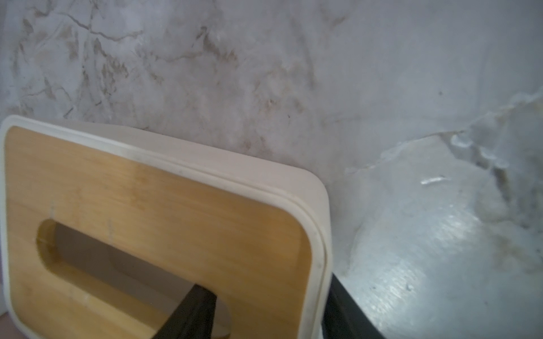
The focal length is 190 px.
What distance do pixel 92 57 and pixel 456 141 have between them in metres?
0.260

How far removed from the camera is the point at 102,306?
3.62 inches

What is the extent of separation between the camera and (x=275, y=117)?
11.7cm

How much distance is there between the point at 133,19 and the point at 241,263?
182mm

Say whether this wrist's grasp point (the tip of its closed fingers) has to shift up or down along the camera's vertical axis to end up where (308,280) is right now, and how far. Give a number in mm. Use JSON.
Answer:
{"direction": "up", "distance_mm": 18}

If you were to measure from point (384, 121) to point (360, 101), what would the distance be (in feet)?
0.051

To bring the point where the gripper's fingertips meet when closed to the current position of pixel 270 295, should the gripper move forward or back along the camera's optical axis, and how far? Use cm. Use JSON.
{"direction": "back", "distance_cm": 3.0}

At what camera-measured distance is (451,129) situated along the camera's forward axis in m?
0.092

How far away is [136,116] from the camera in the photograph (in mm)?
151

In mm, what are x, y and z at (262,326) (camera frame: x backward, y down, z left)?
(-67, 53, 2)

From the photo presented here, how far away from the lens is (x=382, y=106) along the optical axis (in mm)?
100

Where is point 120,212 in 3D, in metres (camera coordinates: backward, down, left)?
(-0.080, 0.017, 0.062)

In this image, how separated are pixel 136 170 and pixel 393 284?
0.456 ft

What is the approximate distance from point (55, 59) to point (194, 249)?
9.13 inches

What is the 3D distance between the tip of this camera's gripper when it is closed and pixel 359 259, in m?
0.055

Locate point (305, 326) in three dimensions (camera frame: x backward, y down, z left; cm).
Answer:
(-6.2, 4.8, -1.2)

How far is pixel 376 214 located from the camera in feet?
0.345

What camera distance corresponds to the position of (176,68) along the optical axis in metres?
0.136

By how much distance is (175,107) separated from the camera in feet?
0.457

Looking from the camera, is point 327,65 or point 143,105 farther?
point 143,105

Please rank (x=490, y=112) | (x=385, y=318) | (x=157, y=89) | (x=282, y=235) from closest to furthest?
(x=282, y=235), (x=490, y=112), (x=385, y=318), (x=157, y=89)

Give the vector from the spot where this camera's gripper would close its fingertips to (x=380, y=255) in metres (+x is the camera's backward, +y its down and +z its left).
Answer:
(-0.011, -0.005, -0.063)

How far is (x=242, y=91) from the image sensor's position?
12.2cm

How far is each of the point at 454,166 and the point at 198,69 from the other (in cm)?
15.7

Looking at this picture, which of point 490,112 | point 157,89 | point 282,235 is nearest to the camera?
point 282,235

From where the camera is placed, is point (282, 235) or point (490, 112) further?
point (490, 112)

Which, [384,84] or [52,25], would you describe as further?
[52,25]
